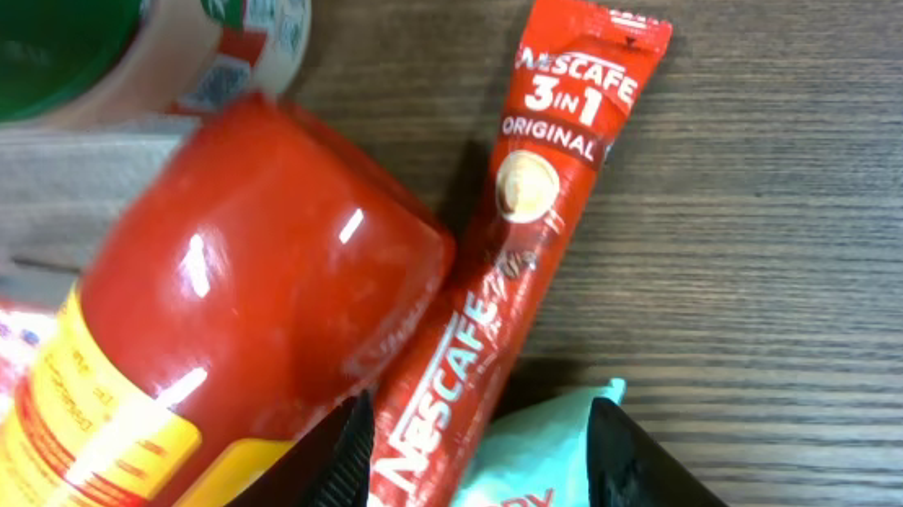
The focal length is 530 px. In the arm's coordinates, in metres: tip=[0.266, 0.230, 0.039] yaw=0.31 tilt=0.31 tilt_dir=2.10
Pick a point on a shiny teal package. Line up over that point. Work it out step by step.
Shiny teal package: at (525, 483)
Where the gripper would land: (487, 365)
Offset right in the picture ≈ 0.009 m
Offset up in the picture ≈ -0.026 m
Picture right, in the arm's axes = (cos(yaw), sin(yaw)) = (cos(0.31), sin(0.31)) = (0.952, 0.305)
Picture up, in the arm's axes = (-sin(yaw), cos(yaw)) = (-0.305, 0.952)
Move = offset right × picture right + offset up × picture up = 0.009 × (0.952, 0.305) + (-0.026) × (-0.305, 0.952) = (0.016, -0.022) m
New position = tip + move = (0.266, 0.230) + (0.016, -0.022) = (0.282, 0.208) m
Distance to move = √(0.016² + (-0.022)²) = 0.027 m
Lined up before moving (within 0.02 m)? 0.027 ≥ 0.02, so no
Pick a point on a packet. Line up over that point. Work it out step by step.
Packet: at (590, 51)
Where the gripper would land: (487, 365)
Offset right in the picture ≈ 0.023 m
Offset up in the picture ≈ 0.072 m
Picture right, in the arm's axes = (cos(yaw), sin(yaw)) = (cos(0.31), sin(0.31)) = (0.952, 0.305)
Picture up, in the arm's axes = (-sin(yaw), cos(yaw)) = (-0.305, 0.952)
Move = offset right × picture right + offset up × picture up = 0.023 × (0.952, 0.305) + 0.072 × (-0.305, 0.952) = (0.000, 0.076) m
New position = tip + move = (0.266, 0.230) + (0.000, 0.076) = (0.266, 0.306) m
Distance to move = √(0.000² + 0.076²) = 0.076 m
Lined up before moving (within 0.02 m)? 0.076 ≥ 0.02, so no
